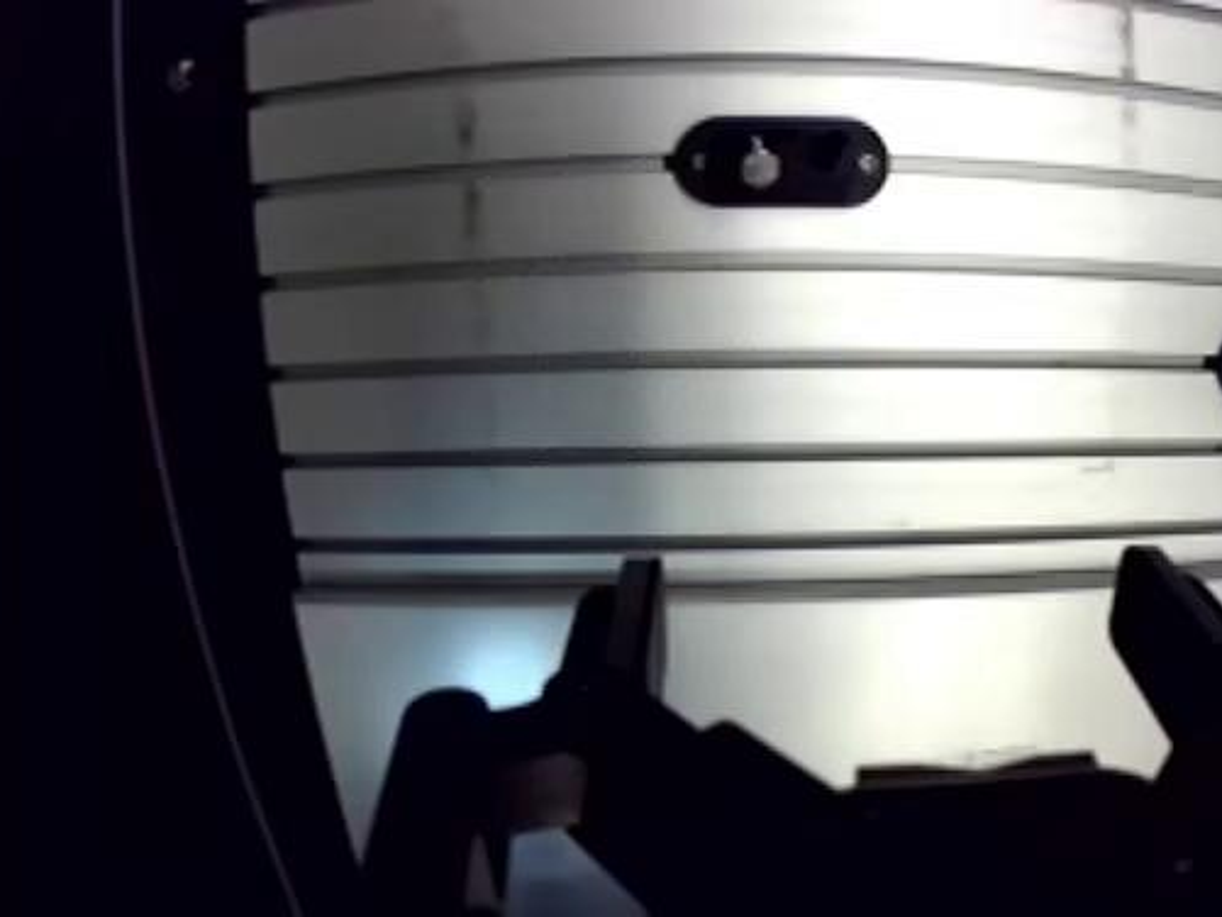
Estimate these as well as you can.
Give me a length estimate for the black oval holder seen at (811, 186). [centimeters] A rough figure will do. I make the black oval holder seen at (811, 186) about 11cm.
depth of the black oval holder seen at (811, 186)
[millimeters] Depth: 439mm.
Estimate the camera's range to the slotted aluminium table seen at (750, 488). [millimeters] Looks like 498mm.
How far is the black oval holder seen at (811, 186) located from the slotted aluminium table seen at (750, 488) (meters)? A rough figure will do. About 0.16m apart.
